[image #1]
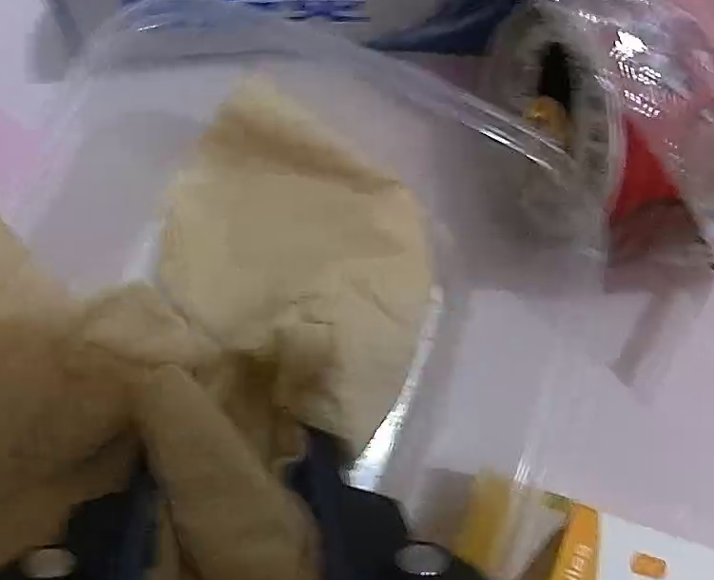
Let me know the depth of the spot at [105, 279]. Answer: 13.3 cm
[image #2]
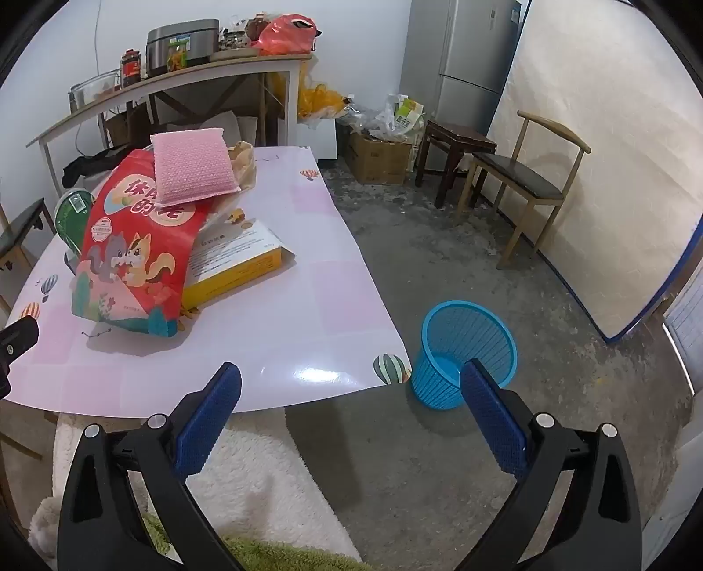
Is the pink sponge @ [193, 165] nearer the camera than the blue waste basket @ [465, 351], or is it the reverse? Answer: the pink sponge
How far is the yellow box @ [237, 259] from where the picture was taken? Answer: 23.9 cm
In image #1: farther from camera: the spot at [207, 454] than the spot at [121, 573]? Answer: yes
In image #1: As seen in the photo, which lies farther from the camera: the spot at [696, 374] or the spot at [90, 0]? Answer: the spot at [696, 374]
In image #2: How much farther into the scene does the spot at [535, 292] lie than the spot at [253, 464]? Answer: 84.6 cm
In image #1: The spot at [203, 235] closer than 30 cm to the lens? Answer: yes
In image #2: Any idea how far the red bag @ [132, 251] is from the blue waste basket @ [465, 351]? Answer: 75.2 cm
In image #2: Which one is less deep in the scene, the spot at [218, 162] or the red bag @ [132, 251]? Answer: the red bag @ [132, 251]
